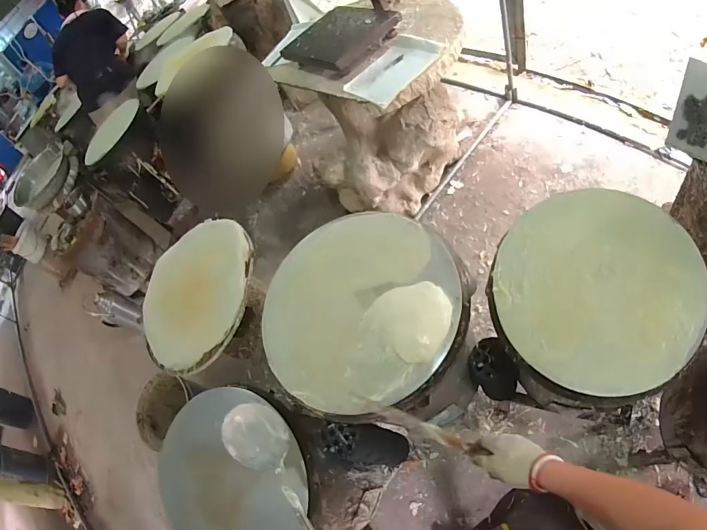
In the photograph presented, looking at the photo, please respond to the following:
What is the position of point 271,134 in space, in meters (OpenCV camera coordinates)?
(-0.416, -0.629, 1.946)

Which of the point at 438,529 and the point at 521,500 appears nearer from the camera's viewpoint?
the point at 521,500

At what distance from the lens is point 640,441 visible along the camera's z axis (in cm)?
109.5

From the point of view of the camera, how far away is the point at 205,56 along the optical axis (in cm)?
167.6

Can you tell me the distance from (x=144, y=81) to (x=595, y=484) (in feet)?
8.25

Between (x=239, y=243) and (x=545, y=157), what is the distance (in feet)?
4.78

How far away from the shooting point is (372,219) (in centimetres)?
84.7

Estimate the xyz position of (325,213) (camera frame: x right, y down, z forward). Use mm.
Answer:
(-143, -259, 2089)

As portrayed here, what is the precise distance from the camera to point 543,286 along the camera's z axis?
0.64 m

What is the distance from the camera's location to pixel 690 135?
22.23 inches

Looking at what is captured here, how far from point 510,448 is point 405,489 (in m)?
0.99

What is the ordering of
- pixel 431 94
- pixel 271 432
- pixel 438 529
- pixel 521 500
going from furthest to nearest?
1. pixel 431 94
2. pixel 438 529
3. pixel 521 500
4. pixel 271 432

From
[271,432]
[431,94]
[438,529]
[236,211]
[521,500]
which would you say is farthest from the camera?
[236,211]

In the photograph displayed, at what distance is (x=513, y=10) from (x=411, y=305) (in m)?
1.95

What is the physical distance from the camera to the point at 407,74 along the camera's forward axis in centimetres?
116.7

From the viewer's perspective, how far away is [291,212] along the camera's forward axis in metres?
2.13

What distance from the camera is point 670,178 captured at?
1.48 m

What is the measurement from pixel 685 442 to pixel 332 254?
917mm

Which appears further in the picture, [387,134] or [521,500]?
[387,134]

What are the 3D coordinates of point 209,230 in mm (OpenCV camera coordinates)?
(-372, -92, 1025)

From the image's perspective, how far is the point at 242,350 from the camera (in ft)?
3.55

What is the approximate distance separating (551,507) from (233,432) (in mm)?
519
